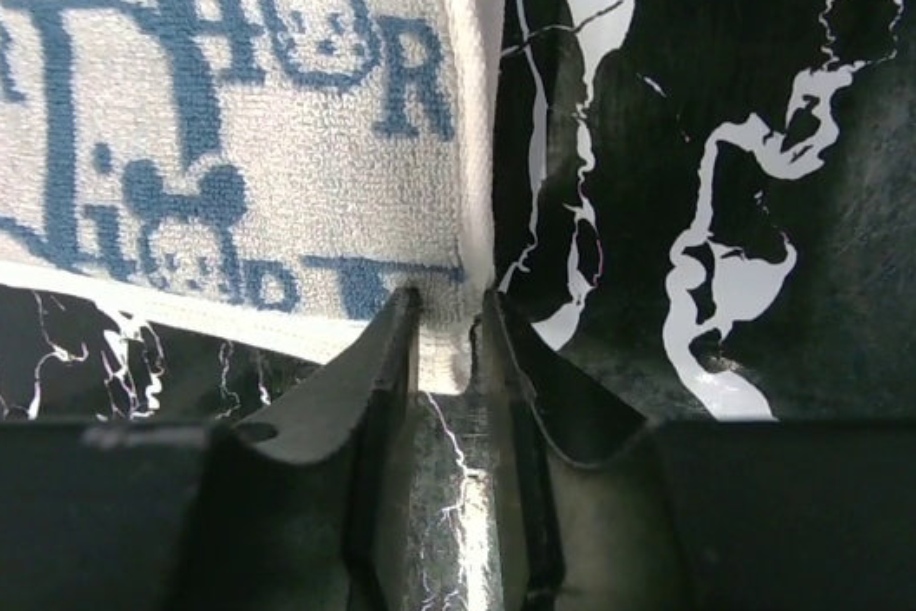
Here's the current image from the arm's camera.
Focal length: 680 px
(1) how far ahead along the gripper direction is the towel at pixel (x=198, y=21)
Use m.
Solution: 0.044 metres
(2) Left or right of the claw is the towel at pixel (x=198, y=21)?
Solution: left
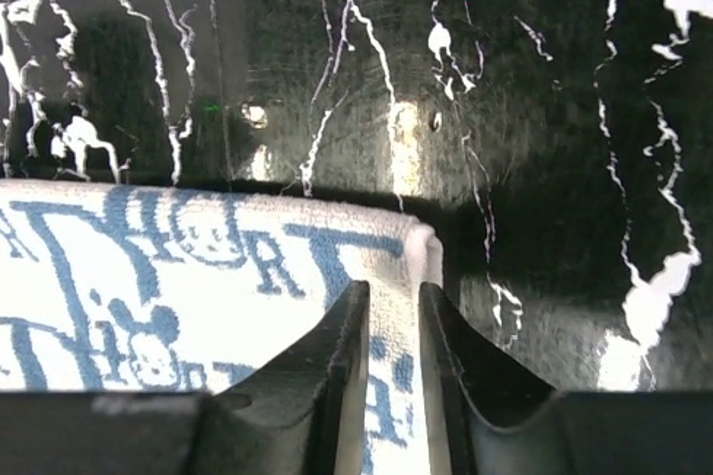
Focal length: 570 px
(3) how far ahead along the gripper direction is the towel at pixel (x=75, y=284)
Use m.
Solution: 0.036 metres
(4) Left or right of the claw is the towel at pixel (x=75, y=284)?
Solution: left
